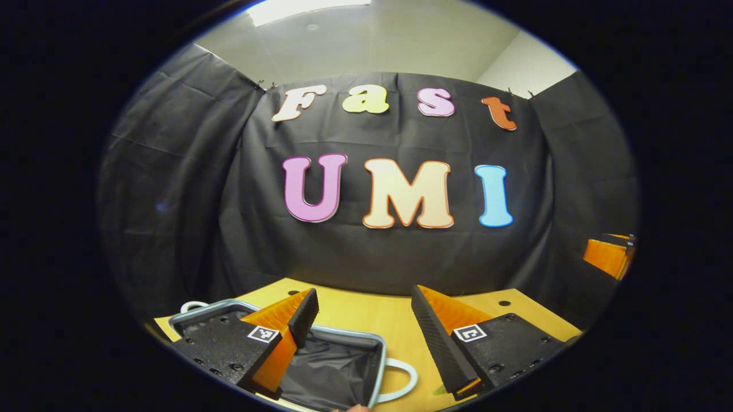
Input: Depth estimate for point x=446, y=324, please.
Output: The camera is 7.6 cm from point x=446, y=324.
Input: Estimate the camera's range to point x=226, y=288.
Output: Around 71.6 cm.
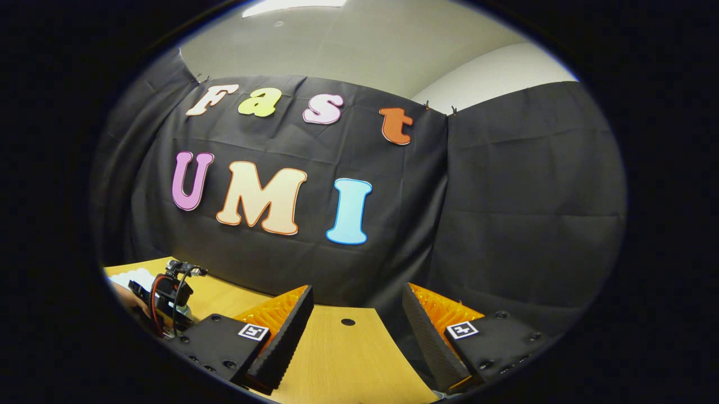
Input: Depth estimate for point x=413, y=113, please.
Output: The camera is 46.4 cm from point x=413, y=113.
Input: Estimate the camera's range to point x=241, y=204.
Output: Around 30.4 cm.
